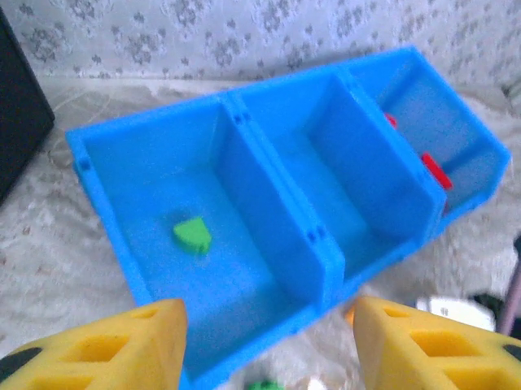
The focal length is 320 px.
The black case seen at column 26, row 113 closer than 17 centimeters to the fingertips? Write 1 for yes and 0 for no.
0
remaining TCP advance to the blue tray seen at column 313, row 195?
32.0 centimeters
The blue tray seen at column 313, row 195, relative to the gripper: left side or right side?
right
